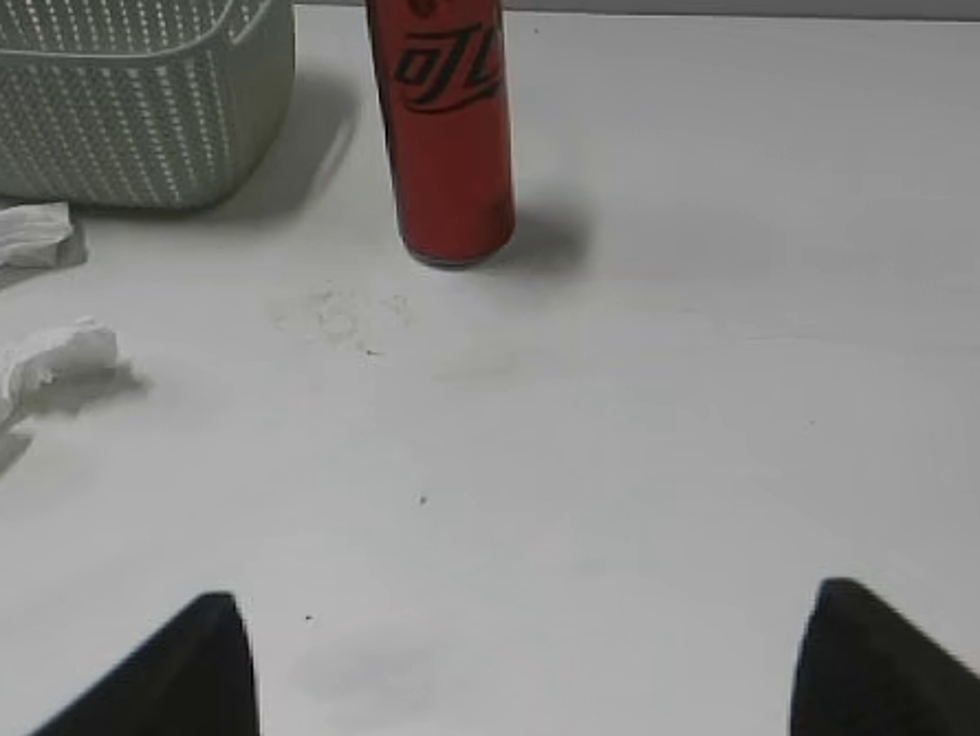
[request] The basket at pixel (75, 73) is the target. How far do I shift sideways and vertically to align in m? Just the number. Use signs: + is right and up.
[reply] -0.189, +0.027
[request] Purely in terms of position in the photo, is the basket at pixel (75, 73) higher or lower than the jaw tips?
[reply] Higher.
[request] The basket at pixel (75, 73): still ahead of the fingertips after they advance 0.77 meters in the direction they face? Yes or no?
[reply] No.
